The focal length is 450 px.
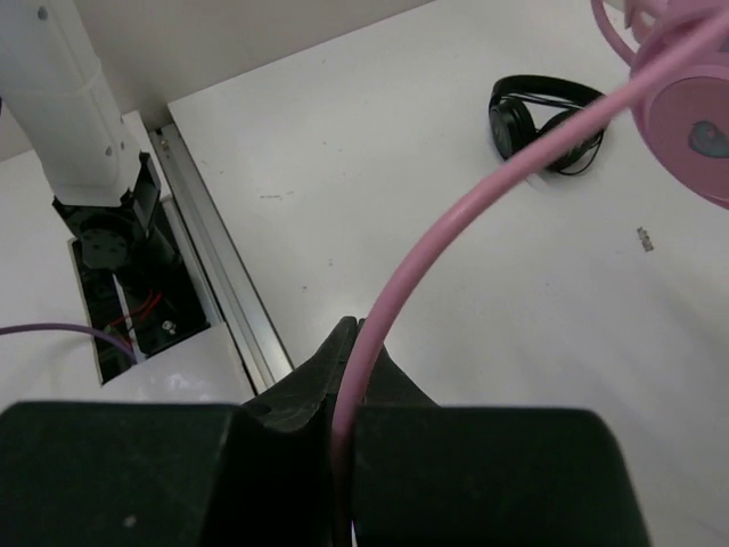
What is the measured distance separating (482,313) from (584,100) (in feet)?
1.132

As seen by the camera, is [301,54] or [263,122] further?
[301,54]

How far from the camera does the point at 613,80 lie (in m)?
0.617

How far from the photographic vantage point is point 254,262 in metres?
0.496

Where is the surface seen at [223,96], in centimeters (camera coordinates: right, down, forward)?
(-22.4, -25.9, 66.1)

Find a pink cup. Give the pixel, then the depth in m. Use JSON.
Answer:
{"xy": [688, 125], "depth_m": 0.180}

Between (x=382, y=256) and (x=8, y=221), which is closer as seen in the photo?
(x=382, y=256)

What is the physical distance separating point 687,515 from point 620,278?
0.697 feet

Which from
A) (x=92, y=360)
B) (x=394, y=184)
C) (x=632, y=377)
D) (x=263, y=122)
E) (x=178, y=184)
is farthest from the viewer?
(x=263, y=122)

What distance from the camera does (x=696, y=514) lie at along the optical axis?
33.9cm

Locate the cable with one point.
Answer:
[456, 223]

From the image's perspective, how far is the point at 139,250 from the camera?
0.425m

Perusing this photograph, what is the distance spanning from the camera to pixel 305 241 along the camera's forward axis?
0.507 meters

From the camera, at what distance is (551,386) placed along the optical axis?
399mm

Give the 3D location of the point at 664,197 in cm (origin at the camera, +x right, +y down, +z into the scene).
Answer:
(33.0, -8.2, 50.4)

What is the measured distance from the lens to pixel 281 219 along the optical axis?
1.728 feet

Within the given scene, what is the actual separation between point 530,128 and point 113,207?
1.406 ft

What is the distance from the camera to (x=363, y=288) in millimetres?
468

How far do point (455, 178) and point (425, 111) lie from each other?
0.426 ft
